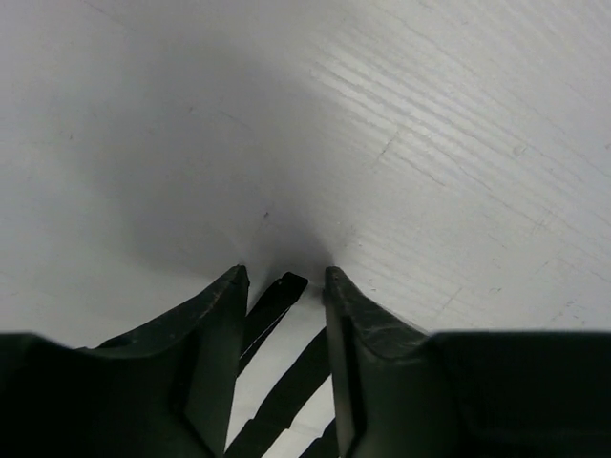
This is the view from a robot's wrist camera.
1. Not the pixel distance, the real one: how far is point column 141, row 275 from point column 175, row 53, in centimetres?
About 8.2 cm apart.
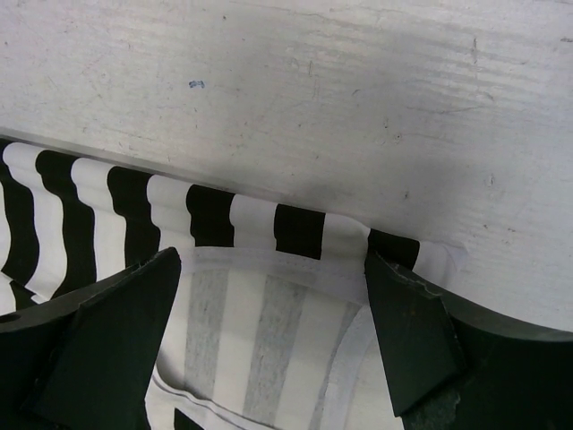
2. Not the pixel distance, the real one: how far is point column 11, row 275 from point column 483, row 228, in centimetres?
About 25.6 cm apart.
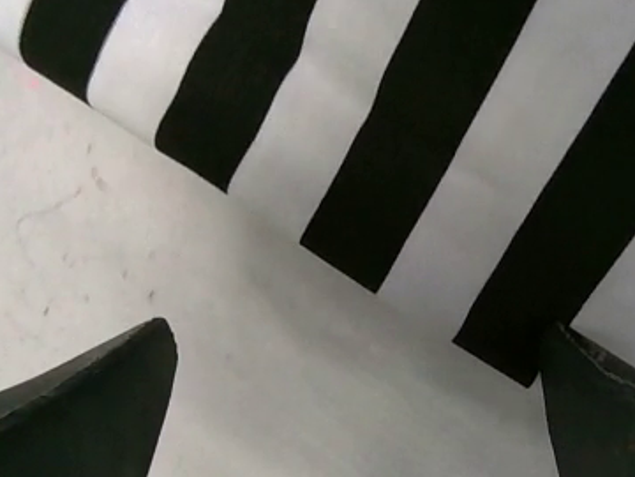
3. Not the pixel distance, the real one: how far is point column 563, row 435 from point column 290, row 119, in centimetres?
About 8.7 cm apart.
